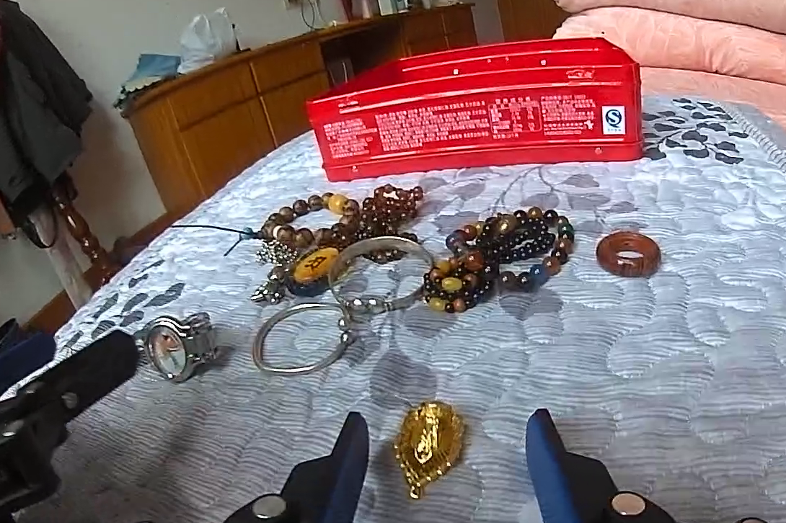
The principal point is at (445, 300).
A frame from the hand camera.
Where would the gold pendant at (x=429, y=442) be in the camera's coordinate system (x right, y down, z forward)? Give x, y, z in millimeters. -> (-5, 39, 125)
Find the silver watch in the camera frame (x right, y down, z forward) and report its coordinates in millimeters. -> (-120, 16, 171)
